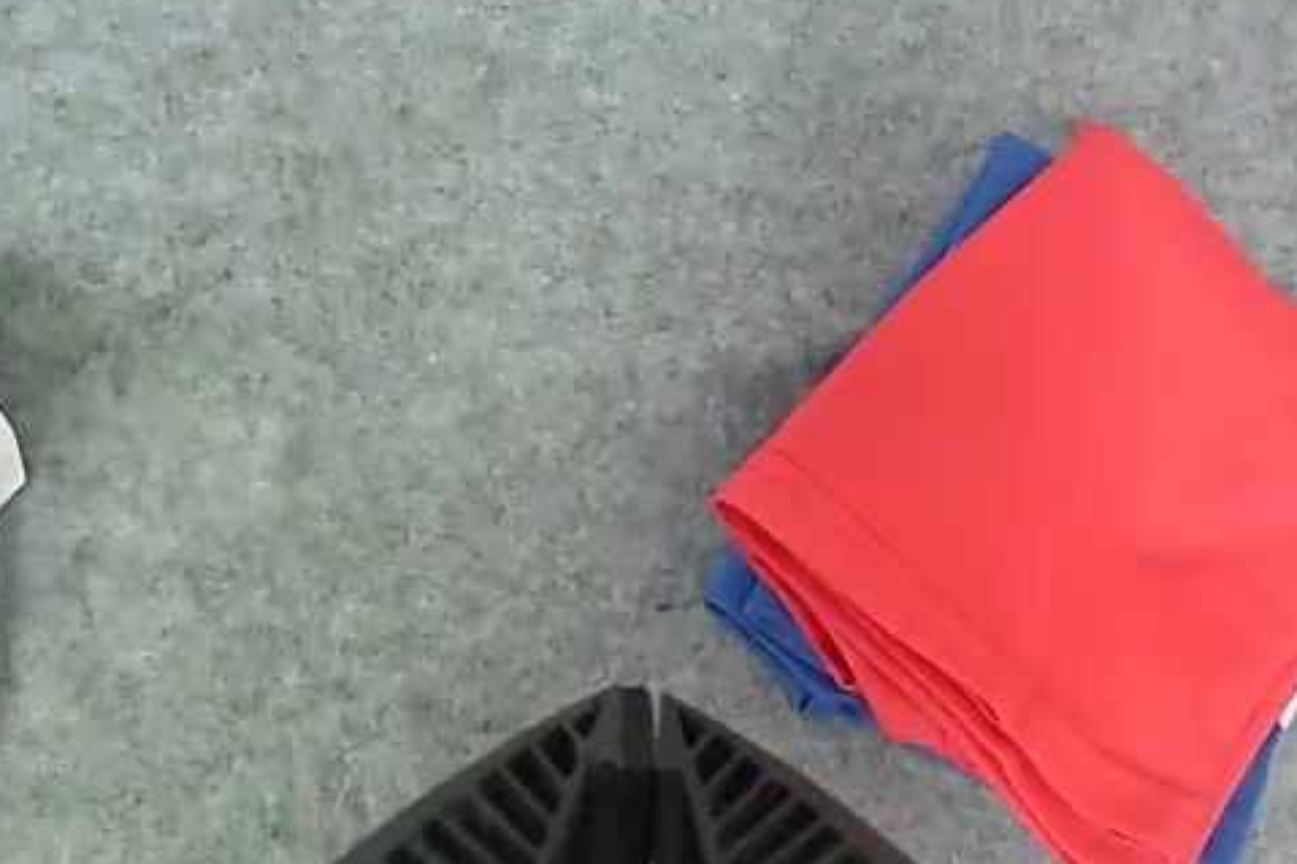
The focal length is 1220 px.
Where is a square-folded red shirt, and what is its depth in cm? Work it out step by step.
Pixel: (1087, 505)
Edges: (881, 326), (1295, 687)
Span in pixels = sqrt((1295 - 881)**2 + (687 - 326)**2) = 549 px
True span ~ 14.3 cm
Depth = focal length * true span / span in pixels = 1220 * 14.3 / 549 = 31.8 cm
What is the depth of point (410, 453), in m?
0.317
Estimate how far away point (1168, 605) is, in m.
0.314
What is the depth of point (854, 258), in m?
0.353
